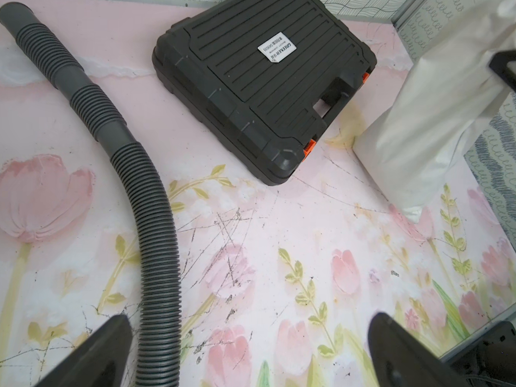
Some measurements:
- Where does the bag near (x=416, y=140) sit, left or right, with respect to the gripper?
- right
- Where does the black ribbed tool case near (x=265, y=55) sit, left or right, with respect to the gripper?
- right
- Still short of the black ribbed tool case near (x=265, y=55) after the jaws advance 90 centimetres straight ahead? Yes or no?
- no
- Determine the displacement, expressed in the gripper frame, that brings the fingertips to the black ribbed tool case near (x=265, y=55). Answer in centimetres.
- 2.8 centimetres to the right; 6.9 centimetres up; 41.2 centimetres forward
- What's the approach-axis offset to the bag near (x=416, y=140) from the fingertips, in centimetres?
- 31.8 centimetres
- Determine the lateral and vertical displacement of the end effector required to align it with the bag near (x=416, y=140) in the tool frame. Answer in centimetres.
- 25.7 centimetres to the right; 3.8 centimetres down
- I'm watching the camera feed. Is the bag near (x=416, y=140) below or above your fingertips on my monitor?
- above
